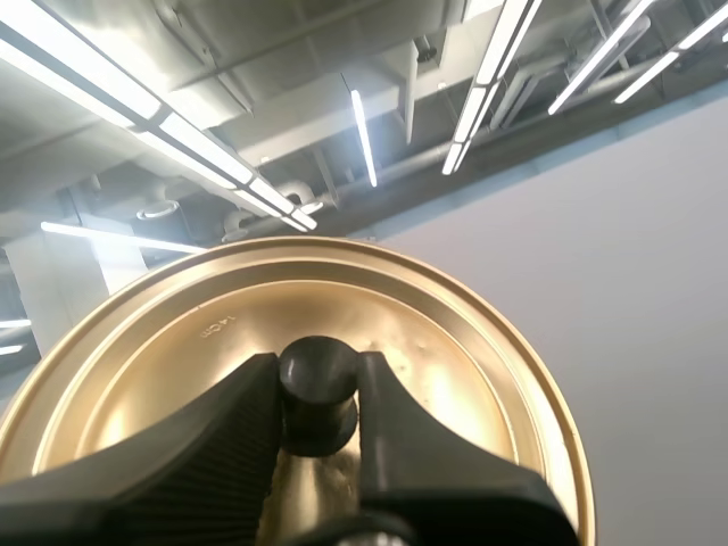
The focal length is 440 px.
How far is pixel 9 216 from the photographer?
282.8 centimetres

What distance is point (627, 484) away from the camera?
0.476 meters

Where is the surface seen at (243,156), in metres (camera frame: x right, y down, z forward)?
(-0.906, -0.814, 3.125)

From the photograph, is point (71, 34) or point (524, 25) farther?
point (524, 25)

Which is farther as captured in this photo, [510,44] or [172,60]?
[510,44]

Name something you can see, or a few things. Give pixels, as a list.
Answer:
- lid [468, 375]

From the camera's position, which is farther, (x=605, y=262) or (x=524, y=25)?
(x=524, y=25)

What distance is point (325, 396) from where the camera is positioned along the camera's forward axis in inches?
4.50

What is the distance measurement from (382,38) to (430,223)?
1.751 metres

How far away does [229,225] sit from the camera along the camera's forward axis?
3.765 m

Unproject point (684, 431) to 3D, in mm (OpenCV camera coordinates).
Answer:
(335, 173, 471)

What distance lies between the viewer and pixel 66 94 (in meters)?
1.342

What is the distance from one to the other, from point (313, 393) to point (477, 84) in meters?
2.810

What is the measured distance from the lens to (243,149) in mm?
3004

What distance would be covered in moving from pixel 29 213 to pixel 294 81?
6.917 feet

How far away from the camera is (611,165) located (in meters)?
0.469

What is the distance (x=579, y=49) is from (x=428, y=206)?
173.3 cm

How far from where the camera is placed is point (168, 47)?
5.102 feet
